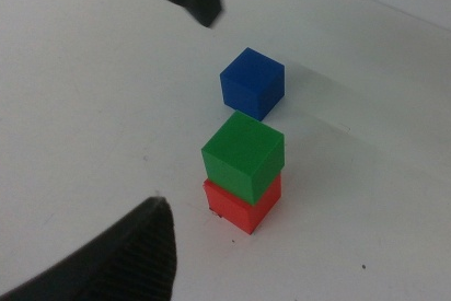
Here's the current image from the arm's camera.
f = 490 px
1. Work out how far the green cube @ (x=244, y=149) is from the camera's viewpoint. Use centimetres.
40.5 centimeters.
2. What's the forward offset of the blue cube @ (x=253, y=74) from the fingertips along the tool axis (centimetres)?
40.8 centimeters.
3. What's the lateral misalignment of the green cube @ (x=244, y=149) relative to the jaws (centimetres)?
5.0 centimeters left.
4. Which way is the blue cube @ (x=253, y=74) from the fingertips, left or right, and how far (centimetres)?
5.5 centimeters left.
